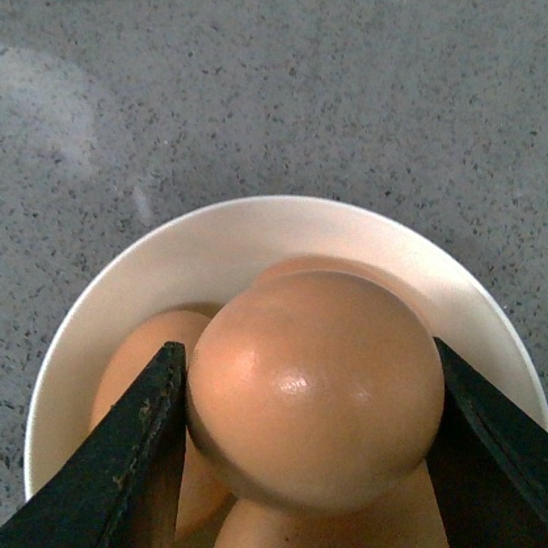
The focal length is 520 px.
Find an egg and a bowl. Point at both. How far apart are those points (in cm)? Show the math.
Egg: pixel (317, 380), depth ≈ 7.5 cm
Bowl: pixel (203, 256), depth ≈ 14.8 cm
Offset in the image plane ≈ 2.7 cm
Depth offset = 14.8 - 7.5 = 7.3 cm
Straight-line distance = √(offset in the image plane² + depth offset²) = √(2.7² + 7.3²) = 7.8 cm
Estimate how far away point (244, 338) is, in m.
0.08
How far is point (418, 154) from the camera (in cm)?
21.5
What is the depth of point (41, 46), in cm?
26.0
